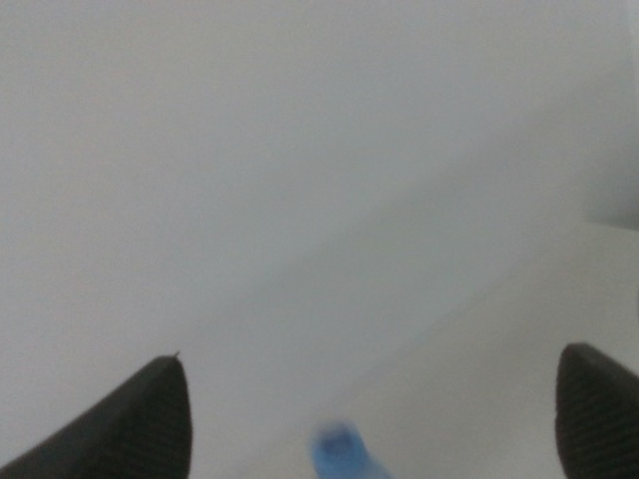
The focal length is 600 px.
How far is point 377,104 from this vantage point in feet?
1.98

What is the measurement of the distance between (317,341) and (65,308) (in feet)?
0.86

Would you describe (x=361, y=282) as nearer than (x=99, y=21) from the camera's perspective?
No

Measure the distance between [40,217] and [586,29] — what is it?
64.7 centimetres

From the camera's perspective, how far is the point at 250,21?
20.14 inches

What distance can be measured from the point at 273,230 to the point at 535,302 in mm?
329

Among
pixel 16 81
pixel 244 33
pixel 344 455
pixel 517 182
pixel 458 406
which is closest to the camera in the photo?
pixel 344 455

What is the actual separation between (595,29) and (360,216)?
39.7 cm

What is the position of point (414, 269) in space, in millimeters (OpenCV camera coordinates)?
(111, 35, 700)

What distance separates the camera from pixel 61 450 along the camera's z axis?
85mm

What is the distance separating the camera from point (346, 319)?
66.9 centimetres

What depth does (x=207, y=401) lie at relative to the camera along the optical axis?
602 mm

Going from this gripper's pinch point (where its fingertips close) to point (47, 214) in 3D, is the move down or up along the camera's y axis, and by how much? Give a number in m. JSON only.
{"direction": "up", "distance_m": 0.050}

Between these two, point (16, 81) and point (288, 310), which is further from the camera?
point (288, 310)

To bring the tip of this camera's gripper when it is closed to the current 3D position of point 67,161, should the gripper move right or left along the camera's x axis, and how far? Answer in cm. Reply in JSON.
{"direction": "left", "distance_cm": 19.8}

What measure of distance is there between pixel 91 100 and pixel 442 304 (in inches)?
18.00

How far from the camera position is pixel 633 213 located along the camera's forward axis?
0.87 meters

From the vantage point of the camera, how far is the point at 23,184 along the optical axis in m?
0.45

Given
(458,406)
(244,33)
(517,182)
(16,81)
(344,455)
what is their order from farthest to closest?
(517,182) > (458,406) > (244,33) > (16,81) > (344,455)

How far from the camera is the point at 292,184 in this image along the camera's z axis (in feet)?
1.89

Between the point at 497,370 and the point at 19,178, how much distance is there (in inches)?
18.80

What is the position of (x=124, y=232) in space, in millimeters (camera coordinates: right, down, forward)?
(-158, -6, 500)

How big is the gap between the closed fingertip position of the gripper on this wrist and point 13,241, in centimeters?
41.0

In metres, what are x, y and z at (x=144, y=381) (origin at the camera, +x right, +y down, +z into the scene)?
(-0.030, 0.024, 0.105)

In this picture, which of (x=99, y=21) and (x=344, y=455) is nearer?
(x=344, y=455)

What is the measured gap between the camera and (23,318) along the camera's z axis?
1.551 ft

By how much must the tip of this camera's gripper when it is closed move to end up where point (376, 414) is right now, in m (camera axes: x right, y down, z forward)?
(0.050, 0.158, 0.532)
